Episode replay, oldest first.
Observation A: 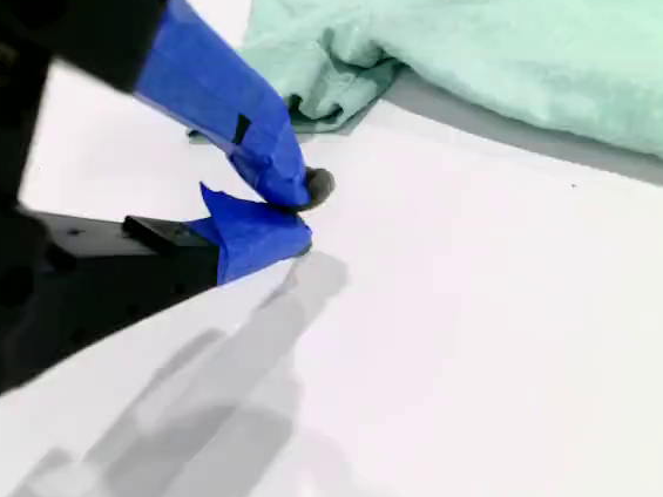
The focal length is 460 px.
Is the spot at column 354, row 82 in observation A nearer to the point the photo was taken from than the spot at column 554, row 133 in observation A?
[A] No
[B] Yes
[A] No
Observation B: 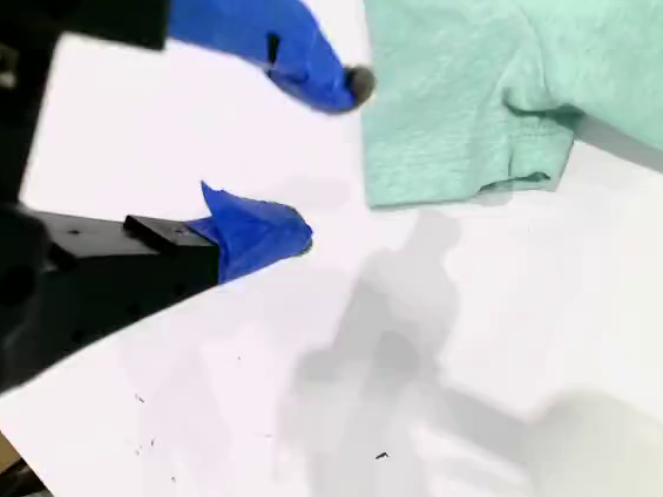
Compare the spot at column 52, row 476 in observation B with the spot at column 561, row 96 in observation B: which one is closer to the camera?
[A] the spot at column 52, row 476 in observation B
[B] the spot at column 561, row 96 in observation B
[B] the spot at column 561, row 96 in observation B
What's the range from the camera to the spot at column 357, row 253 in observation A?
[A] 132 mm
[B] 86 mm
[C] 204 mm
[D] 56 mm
[A] 132 mm
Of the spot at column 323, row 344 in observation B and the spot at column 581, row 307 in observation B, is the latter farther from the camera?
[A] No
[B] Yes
[A] No
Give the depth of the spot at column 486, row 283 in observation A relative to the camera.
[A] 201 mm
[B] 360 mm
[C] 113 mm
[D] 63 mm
[C] 113 mm
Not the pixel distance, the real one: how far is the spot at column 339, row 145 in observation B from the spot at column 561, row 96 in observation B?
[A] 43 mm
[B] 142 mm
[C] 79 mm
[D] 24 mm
[C] 79 mm
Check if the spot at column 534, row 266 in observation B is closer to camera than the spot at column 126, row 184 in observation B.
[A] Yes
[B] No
[A] Yes
